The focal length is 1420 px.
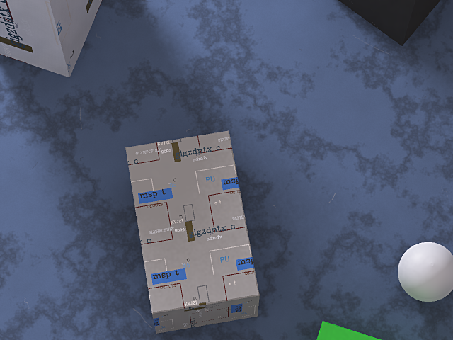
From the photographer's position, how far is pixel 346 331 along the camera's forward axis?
3.270ft

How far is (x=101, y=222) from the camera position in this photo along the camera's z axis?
105.3 centimetres

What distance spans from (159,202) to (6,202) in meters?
0.135

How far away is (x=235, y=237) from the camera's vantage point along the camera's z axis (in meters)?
0.983

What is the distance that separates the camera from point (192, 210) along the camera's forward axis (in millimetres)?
989

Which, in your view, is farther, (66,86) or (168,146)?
(66,86)

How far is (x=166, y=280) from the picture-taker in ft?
3.192

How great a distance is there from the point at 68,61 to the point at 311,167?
19.9cm

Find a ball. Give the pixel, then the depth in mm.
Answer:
(427,271), 999 mm

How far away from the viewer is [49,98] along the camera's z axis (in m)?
1.085

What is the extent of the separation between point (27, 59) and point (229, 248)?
0.760ft

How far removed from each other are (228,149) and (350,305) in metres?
0.147

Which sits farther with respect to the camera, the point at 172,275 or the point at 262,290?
the point at 262,290

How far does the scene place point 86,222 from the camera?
1.053m

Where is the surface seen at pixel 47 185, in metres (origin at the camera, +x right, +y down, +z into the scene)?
(-0.134, 0.011, 1.063)

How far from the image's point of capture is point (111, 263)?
1.043 metres

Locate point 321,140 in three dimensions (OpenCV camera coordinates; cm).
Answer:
(7.2, -2.2, 107.5)
